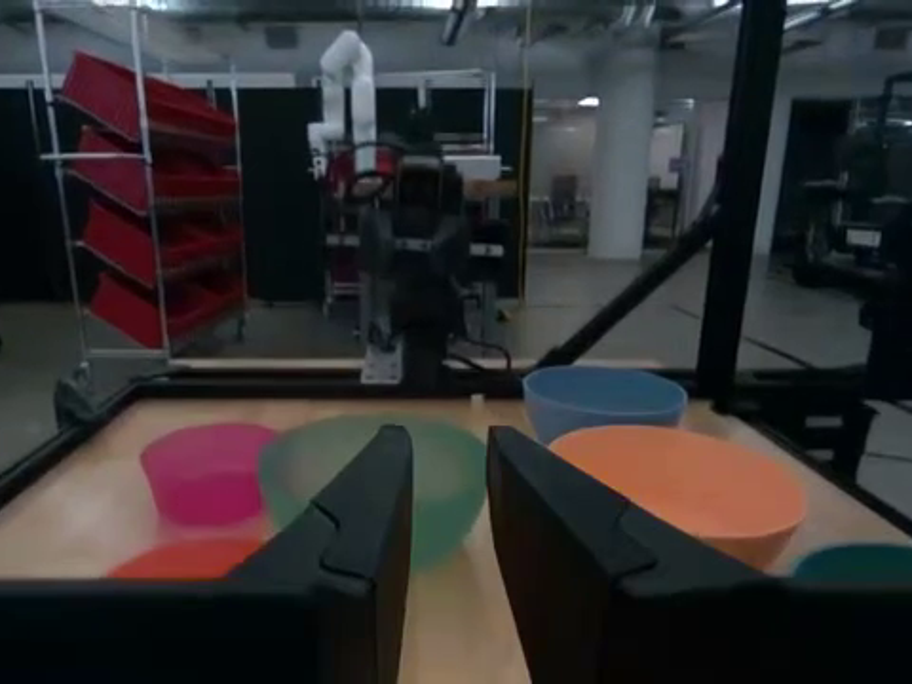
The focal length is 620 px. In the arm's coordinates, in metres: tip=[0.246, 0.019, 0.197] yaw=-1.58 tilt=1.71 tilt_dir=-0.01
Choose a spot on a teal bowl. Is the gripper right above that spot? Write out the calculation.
Teal bowl: pixel (857, 563)
Spot straight below the gripper: below the picture
Gap right in the picture ≈ 0.242 m
Gap up in the picture ≈ 0.200 m
Picture right, in the arm's axes = (cos(yaw), sin(yaw)) = (cos(-1.58), sin(-1.58)) = (-0.009, -1.000)
Picture up, in the arm's axes = (-sin(yaw), cos(yaw)) = (1.000, -0.009)
Move = gap right · picture right + gap up · picture up = 0.242 · (-0.009, -1.000) + 0.200 · (1.000, -0.009) = (0.198, -0.244) m
New position = tip + move = (0.246, 0.019) + (0.198, -0.244) = (0.444, -0.225) m
Length of the move = √(0.198² + (-0.244)²) = 0.314 m
Lined up (within 0.02 m)? 0.314 ≥ 0.02, so no
